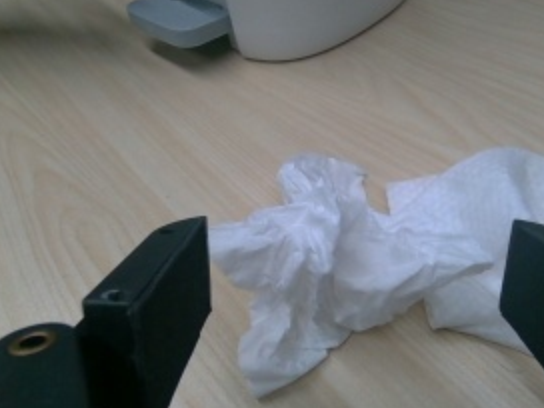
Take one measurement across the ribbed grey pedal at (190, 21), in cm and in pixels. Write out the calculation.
Actual span ≈ 6.5 cm
Edge pixels: (129, 13), (230, 27)
Span in the image = √((230 − 129)² + (27 − 13)²) = 102 px
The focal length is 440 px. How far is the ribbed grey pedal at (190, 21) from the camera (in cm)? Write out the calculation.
Distance = focal length × actual span ÷ span in the image = 440 × 6.5 ÷ 102 = 28.0 cm
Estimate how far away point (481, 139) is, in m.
0.222
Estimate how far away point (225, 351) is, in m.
0.156
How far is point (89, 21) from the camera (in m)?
0.333
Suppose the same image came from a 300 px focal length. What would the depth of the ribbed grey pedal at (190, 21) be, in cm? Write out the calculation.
Distance = focal length × actual span ÷ span in the image = 300 × 6.5 ÷ 102 = 19.1 cm
